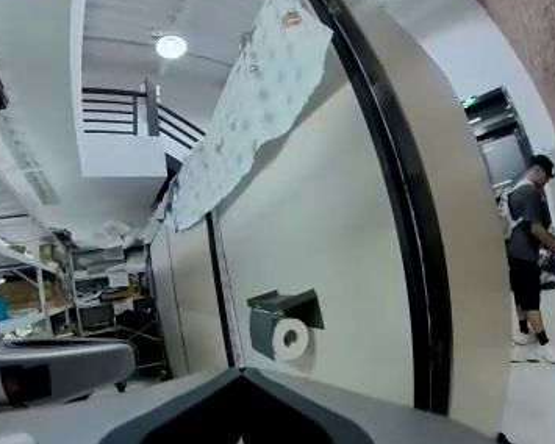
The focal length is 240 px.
- From the camera's point of view, which is nearer: the roll near <294, 341> or point <191, 64>?
- the roll near <294, 341>
- Guess how far point <283, 38> is from the lens. Measure in centimeters. Spell it out.
- fifty centimetres
- What is the Euclidean distance between the roll near <294, 341> and point <332, 354> (centimeters)? Spell it out.
- nine centimetres
- Depth of point <149, 261> from the viewer (centimeters)? Spell it out.
- two hundred forty-seven centimetres
